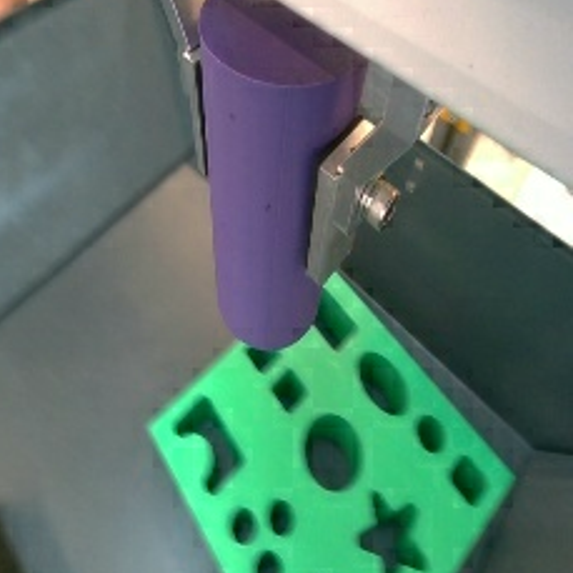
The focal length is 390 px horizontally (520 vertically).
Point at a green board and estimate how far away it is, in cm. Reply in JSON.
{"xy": [326, 469], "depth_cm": 38.3}
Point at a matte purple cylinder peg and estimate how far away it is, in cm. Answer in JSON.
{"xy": [278, 91], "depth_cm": 10.4}
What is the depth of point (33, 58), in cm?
44.8
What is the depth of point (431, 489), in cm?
33.3
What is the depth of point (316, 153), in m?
0.118
